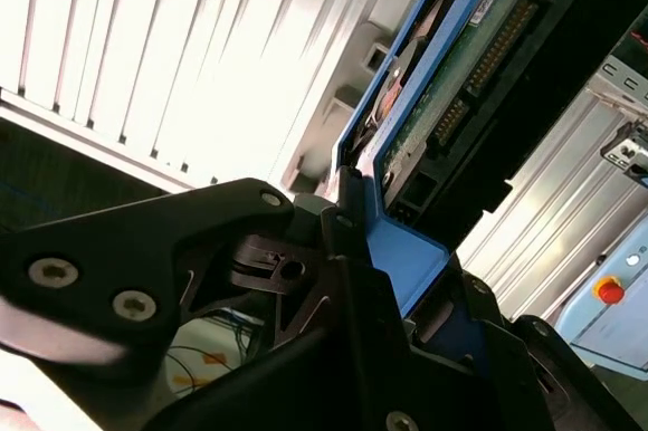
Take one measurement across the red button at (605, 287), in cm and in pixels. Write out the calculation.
Physical size ≈ 3.9 cm
Edges: (598, 280), (619, 301)
Size in the image = √((619 − 598)² + (301 − 280)²) = 30 px
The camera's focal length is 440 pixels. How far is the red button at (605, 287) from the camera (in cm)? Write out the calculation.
Distance from the camera = focal length × physical size ÷ size in the image = 440 × 3.9 ÷ 30 = 57.2 cm
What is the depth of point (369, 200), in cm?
14.1
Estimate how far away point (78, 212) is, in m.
1.55
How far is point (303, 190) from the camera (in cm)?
54.8
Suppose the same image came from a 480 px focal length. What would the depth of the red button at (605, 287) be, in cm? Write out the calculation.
Distance from the camera = focal length × physical size ÷ size in the image = 480 × 3.9 ÷ 30 = 62.4 cm
